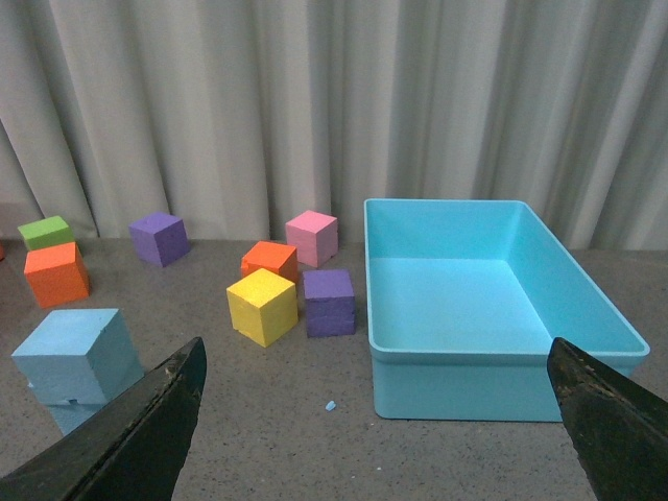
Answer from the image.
Do we move right or left to line up with the yellow foam cube at (263, 297)?
1. right
2. left
2
